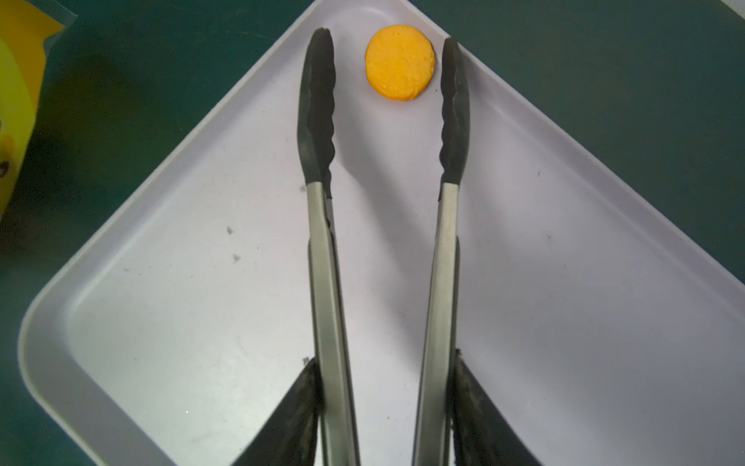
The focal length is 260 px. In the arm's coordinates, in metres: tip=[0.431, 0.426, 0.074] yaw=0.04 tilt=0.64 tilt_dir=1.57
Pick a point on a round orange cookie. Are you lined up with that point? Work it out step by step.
Round orange cookie: pixel (399, 55)
Spot straight below the gripper: (380, 342)
Offset right in the image ~ 0.009 m
Offset up in the image ~ 0.155 m
Image right, in the arm's axes = (cos(yaw), sin(yaw)) = (cos(0.04), sin(0.04)) = (0.999, 0.040)
Image up, in the arm's axes = (-sin(yaw), cos(yaw)) = (-0.040, 0.999)
Move = offset right * image right + offset up * image up = 0.009 * (0.999, 0.040) + 0.155 * (-0.040, 0.999) = (0.003, 0.155) m
Goal = tip + move = (0.431, 0.426) + (0.003, 0.155) = (0.434, 0.581) m
Distance to move = sqrt(0.003**2 + 0.155**2) = 0.155 m
Lined up (within 0.02 m)? 0.155 >= 0.02, so no
